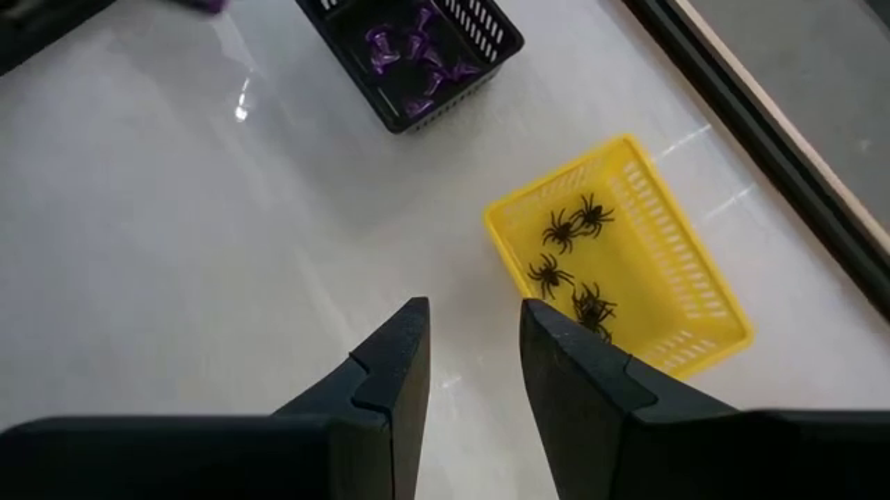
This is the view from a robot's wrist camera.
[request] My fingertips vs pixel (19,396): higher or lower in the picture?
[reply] Higher.
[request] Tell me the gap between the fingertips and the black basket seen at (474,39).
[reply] 12.1 inches.
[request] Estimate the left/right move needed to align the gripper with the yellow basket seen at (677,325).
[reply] Right: 6.2 inches.
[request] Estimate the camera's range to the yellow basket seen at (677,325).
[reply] 12.6 inches.
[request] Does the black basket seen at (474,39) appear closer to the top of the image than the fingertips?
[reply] Yes.
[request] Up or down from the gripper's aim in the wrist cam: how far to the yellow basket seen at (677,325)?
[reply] Down: 4.3 inches.
